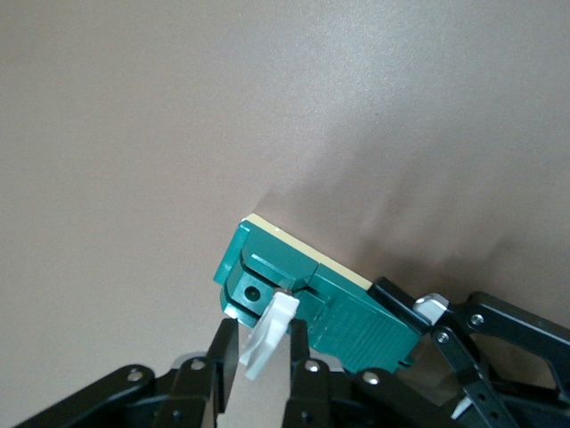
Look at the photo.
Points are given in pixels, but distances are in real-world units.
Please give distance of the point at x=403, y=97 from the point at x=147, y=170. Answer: 0.17 m
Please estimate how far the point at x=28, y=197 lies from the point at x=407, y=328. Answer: 0.29 m
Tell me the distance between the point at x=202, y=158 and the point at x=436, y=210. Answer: 0.14 m
